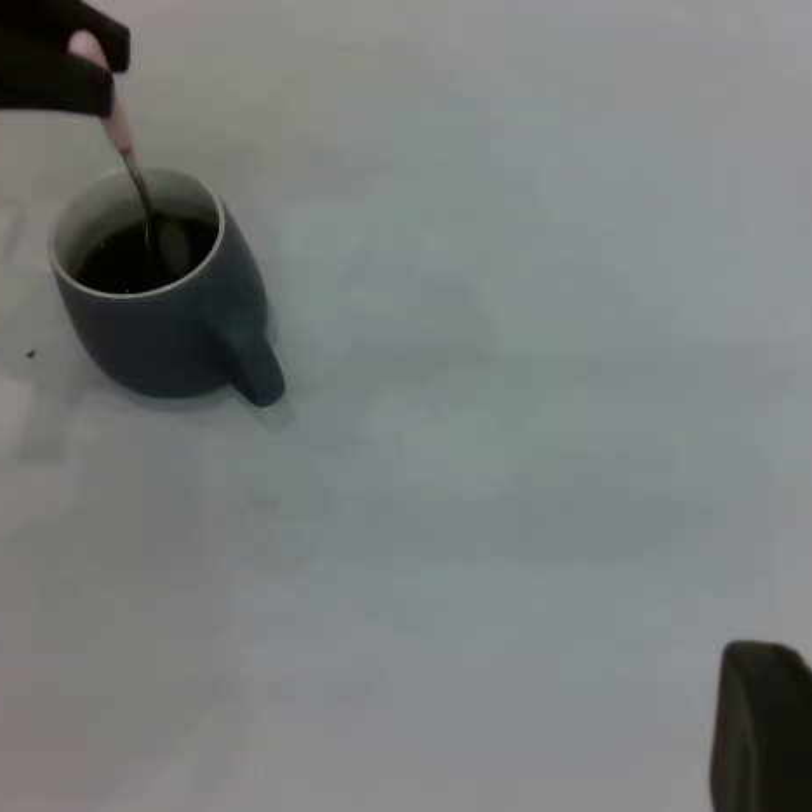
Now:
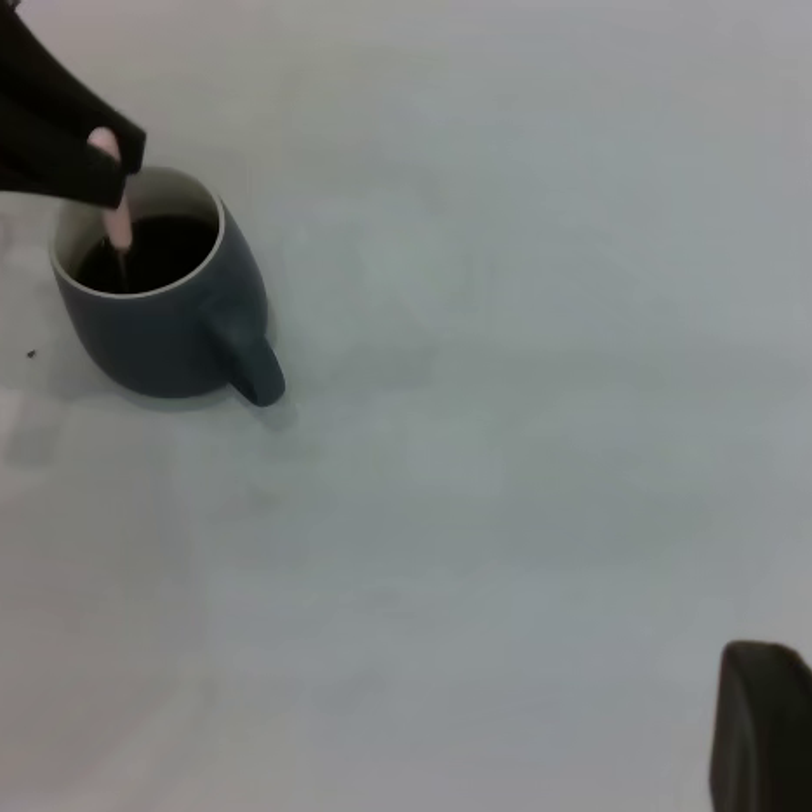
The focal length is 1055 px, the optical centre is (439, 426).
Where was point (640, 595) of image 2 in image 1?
[640, 596]
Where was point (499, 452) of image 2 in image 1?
[499, 453]
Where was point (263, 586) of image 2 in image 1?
[263, 587]
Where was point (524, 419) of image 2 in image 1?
[524, 420]
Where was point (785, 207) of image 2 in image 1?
[785, 209]
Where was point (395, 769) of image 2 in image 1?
[394, 769]
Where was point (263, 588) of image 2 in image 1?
[263, 588]
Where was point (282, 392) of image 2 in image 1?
[282, 392]
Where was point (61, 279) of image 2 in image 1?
[61, 278]
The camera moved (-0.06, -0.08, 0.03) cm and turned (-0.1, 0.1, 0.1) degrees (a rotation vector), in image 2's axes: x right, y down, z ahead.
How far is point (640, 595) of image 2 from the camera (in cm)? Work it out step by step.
In image 1: (640, 596)
Lens distortion: small
Without the rotation = (640, 596) rotated by (0.1, -0.1, -0.1) degrees = (638, 594)
Parallax in x = 638 - 640 = -2 px, too small to triangulate
Depth by eye ≈ 49.6 cm
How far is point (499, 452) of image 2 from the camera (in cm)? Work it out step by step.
In image 1: (499, 453)
Lens distortion: small
Without the rotation = (499, 453) rotated by (0.1, -0.1, -0.1) degrees = (497, 451)
Parallax in x = 497 - 499 = -2 px, too small to triangulate
Depth by eye ≈ 53.3 cm
